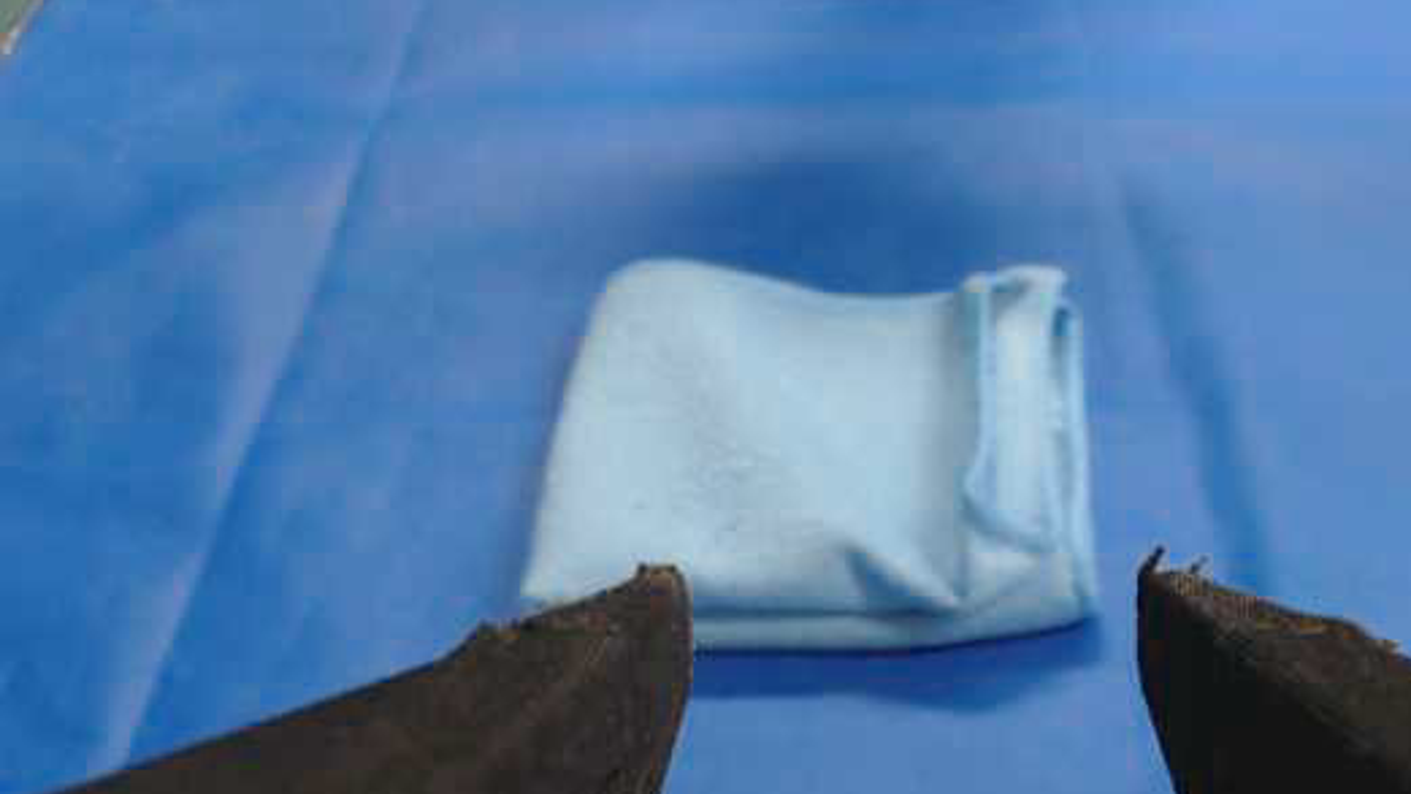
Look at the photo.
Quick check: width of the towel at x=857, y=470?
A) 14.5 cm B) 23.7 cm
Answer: A
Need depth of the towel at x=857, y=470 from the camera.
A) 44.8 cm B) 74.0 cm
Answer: A
